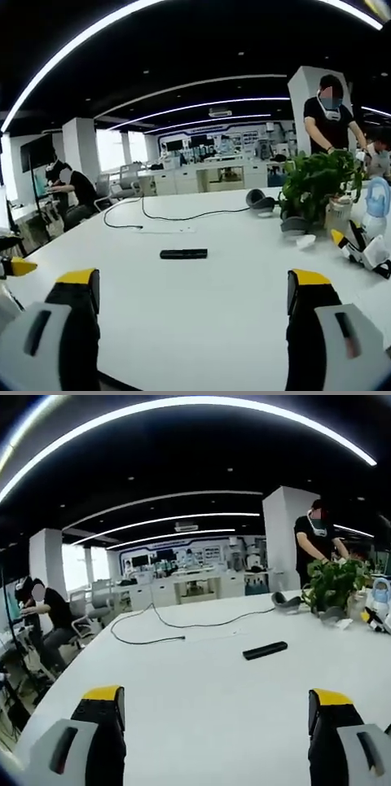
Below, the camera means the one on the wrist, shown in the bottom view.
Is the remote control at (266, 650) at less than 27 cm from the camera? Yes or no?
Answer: No.
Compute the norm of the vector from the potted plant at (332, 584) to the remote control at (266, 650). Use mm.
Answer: 459 mm.
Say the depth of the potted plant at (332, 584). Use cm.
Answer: 58.4 cm.
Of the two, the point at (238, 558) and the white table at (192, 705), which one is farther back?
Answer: The point at (238, 558).
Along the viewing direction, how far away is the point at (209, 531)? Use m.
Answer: 4.523 m.
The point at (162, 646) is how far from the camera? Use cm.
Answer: 62.0 cm.
